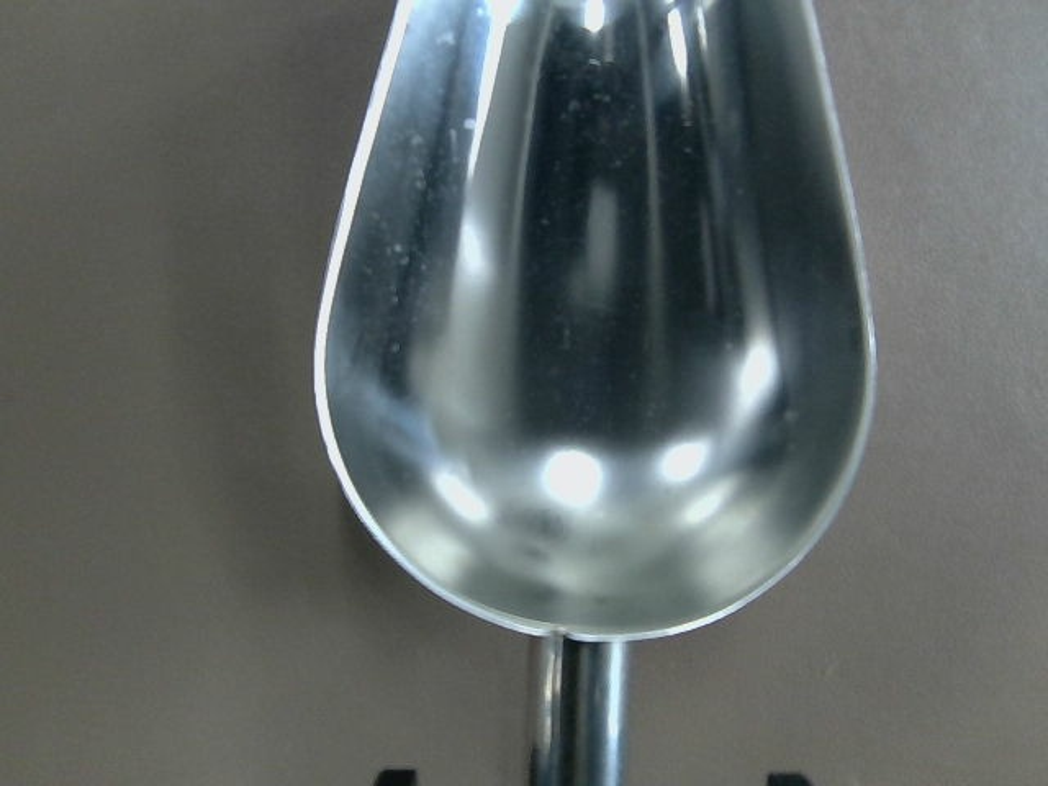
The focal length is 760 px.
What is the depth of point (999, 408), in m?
0.18
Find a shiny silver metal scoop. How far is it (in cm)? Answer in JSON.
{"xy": [595, 343], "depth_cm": 15.8}
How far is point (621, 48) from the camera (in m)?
0.16
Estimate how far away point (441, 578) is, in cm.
14.3
